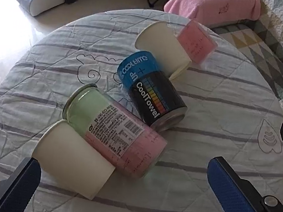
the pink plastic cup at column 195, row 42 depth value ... 34.4 centimeters.
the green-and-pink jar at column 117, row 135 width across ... 6.2 centimeters.
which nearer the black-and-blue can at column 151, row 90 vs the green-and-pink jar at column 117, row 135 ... The green-and-pink jar.
